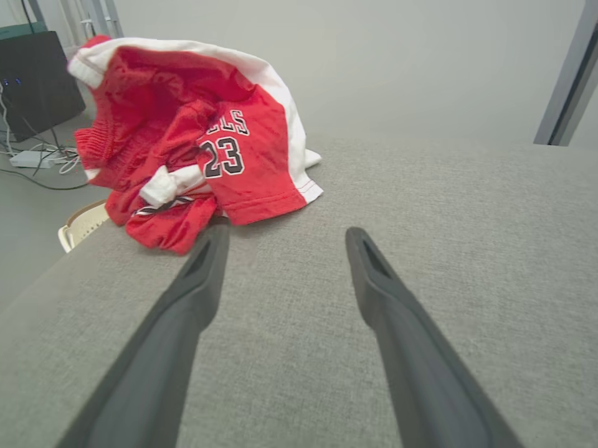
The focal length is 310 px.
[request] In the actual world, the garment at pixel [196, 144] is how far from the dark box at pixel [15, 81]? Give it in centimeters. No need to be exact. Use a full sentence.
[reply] The distance of the garment at pixel [196, 144] from the dark box at pixel [15, 81] is about 149 cm.
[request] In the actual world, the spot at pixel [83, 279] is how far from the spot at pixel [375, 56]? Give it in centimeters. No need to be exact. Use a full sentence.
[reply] The distance of the spot at pixel [83, 279] from the spot at pixel [375, 56] is about 65 cm.
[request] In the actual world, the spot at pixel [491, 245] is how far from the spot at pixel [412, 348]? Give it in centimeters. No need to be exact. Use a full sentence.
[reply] The distance of the spot at pixel [491, 245] from the spot at pixel [412, 348] is about 20 cm.
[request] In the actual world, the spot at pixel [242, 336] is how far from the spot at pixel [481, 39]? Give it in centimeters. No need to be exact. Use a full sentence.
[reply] The distance of the spot at pixel [242, 336] from the spot at pixel [481, 39] is about 68 cm.
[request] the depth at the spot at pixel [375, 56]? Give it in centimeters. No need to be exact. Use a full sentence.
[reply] The spot at pixel [375, 56] lies at roughly 63 cm from the camera.
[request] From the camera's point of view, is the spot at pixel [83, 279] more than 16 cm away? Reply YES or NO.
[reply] YES.
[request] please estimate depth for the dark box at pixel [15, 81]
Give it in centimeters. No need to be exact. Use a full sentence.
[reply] Relative to the camera, the dark box at pixel [15, 81] sits at a depth of 116 cm.
